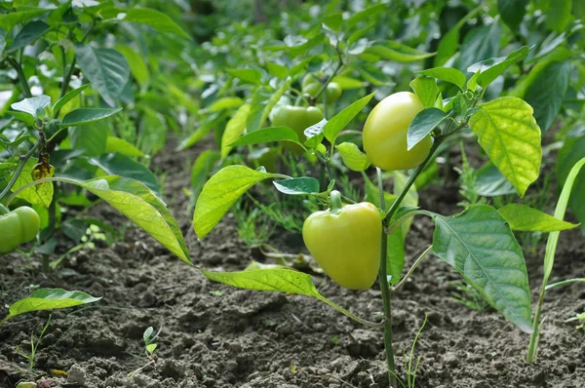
the green seedling near [34, 346] to the small unripe pepper near [346, 242] depth separation: 15.4cm
distance camera to the pepper plant near [374, 228]: 90.1cm
depth at the plant branch near [411, 269]: 95.8cm
the plant branch near [411, 269] ↔ the large green leaf near [277, 284] distance: 13.1cm
the large green leaf near [277, 284] camera range: 92.7cm
point [499, 270] camera depth: 85.9cm
3D distance between point [339, 211] and the pepper plant stalk near [384, 253]: 7.4cm
the pepper plant stalk near [384, 253] camera range: 94.4cm
